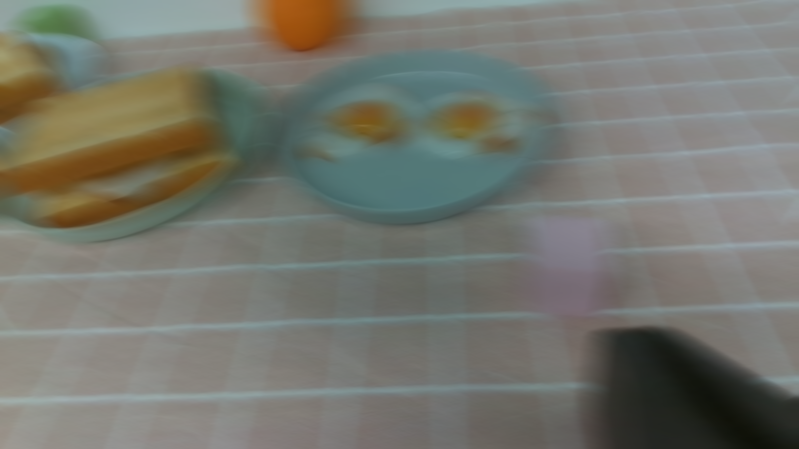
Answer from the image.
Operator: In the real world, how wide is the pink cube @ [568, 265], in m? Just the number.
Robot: 0.034
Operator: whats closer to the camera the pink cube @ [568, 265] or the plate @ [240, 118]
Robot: pink cube
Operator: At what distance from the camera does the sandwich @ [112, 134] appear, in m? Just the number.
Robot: 0.346
